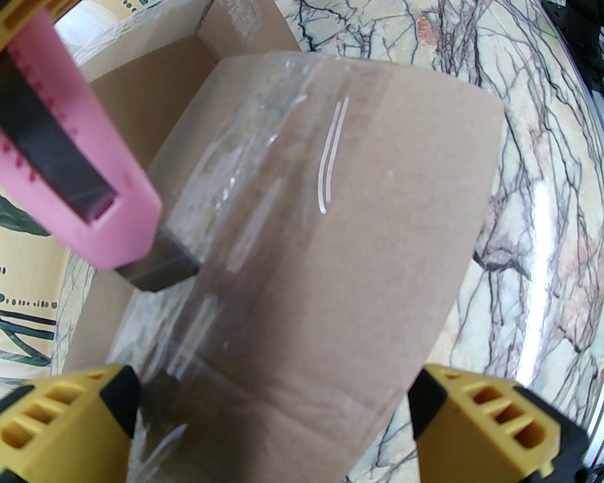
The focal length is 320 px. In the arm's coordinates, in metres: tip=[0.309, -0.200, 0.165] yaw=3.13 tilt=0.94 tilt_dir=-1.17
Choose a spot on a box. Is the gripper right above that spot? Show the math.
Box: pixel (378, 245)
Going straight down, the gripper lands at: (257, 377)
Offset right in the picture ≈ 0.042 m
Offset up in the picture ≈ 0.034 m
Picture right, in the arm's axes = (cos(yaw), sin(yaw)) = (cos(3.13), sin(3.13)) = (-1.000, 0.012)
Picture up, in the arm's axes = (-sin(yaw), cos(yaw)) = (-0.012, -1.000)
Move = offset right × picture right + offset up × picture up = 0.042 × (-1.000, 0.012) + 0.034 × (-0.012, -1.000) = (-0.042, -0.033) m
Target = tip + move = (0.309, -0.200) + (-0.042, -0.033) = (0.267, -0.233) m
Length of the move = √((-0.042)² + (-0.033)²) = 0.053 m
Lined up (within 0.02 m)? 0.053 ≥ 0.02, so no
